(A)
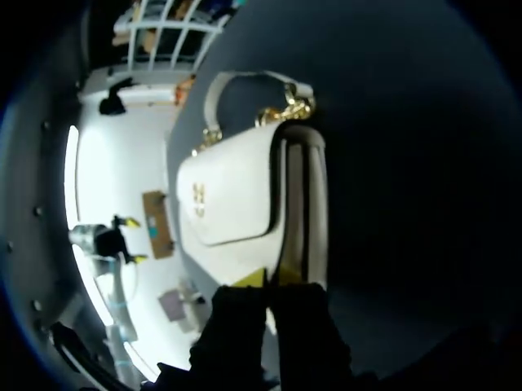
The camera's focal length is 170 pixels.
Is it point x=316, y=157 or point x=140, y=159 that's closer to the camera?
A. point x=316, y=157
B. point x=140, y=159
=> A. point x=316, y=157
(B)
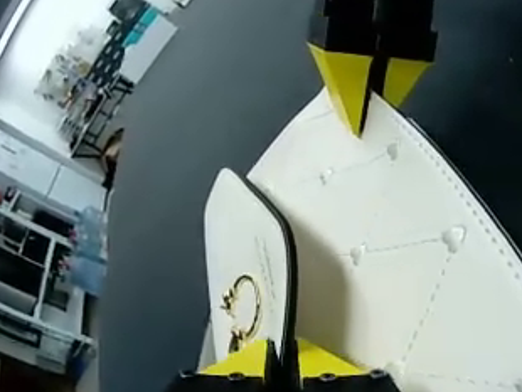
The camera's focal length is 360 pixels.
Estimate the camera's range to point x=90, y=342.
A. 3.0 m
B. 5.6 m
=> A. 3.0 m
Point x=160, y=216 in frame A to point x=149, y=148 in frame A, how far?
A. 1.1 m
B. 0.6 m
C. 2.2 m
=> A. 1.1 m
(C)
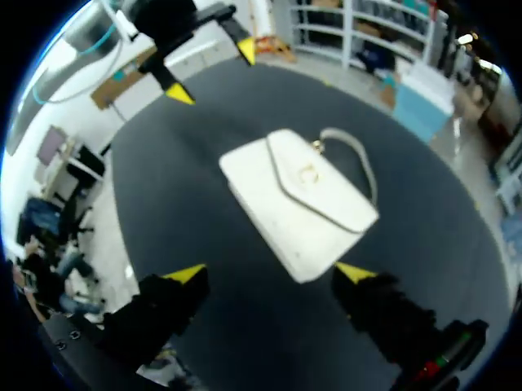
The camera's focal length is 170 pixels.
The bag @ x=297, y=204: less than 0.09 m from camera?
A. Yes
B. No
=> B. No
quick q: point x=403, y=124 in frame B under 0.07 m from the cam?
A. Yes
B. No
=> B. No
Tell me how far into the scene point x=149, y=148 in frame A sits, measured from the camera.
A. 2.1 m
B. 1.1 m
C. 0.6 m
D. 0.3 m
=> A. 2.1 m
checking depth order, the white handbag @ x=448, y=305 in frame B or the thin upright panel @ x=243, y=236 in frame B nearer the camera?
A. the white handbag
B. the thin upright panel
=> A. the white handbag
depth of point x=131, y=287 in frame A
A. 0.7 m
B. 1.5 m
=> B. 1.5 m
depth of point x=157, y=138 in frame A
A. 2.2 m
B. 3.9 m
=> A. 2.2 m
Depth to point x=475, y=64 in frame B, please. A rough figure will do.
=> 0.2 m
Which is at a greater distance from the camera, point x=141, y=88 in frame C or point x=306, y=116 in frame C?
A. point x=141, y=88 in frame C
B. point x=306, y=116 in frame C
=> A. point x=141, y=88 in frame C
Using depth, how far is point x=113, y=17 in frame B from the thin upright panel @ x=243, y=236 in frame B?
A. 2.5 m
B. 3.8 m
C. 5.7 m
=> C. 5.7 m
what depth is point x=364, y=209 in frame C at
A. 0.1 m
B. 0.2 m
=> B. 0.2 m
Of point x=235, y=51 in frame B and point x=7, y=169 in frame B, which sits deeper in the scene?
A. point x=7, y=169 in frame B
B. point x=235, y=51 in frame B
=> A. point x=7, y=169 in frame B
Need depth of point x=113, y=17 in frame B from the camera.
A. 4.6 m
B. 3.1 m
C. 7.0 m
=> A. 4.6 m
